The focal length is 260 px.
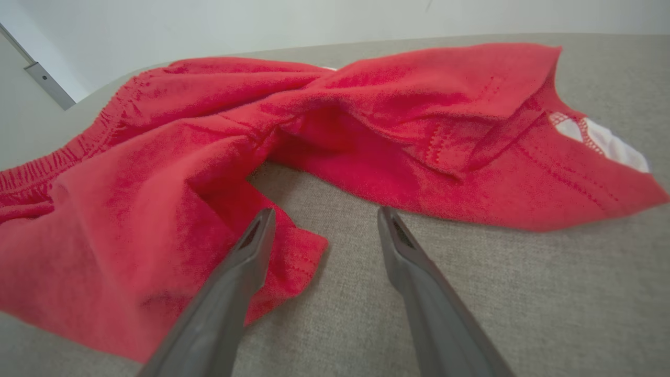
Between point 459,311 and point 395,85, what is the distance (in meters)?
0.091

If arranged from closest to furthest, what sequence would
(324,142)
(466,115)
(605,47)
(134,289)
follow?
1. (134,289)
2. (466,115)
3. (324,142)
4. (605,47)

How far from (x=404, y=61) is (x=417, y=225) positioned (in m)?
0.077

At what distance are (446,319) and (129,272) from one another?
10.4 centimetres

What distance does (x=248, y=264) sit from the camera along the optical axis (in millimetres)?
82

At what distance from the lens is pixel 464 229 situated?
0.112m

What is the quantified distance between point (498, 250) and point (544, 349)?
37 mm

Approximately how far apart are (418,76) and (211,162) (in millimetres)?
97

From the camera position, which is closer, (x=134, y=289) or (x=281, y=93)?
(x=134, y=289)

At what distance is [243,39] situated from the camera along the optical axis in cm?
53.8

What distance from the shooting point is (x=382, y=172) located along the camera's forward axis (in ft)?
0.429

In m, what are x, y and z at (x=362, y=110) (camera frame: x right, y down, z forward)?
(0.011, -0.041, 0.110)

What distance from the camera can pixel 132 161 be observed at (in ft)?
0.348

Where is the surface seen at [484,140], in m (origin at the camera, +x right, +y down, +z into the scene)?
(0.065, -0.029, 0.112)

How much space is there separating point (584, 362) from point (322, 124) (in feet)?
0.440

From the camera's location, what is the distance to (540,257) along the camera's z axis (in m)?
0.098

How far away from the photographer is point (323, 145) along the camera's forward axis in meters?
0.134

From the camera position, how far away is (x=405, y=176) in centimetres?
12.4

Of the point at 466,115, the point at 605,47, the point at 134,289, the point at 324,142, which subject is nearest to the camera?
the point at 134,289

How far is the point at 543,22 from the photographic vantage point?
1.205 feet

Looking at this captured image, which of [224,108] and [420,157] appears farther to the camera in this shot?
[224,108]

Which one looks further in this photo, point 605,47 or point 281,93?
point 605,47

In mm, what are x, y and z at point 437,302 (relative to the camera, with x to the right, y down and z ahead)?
(27, 26, 68)
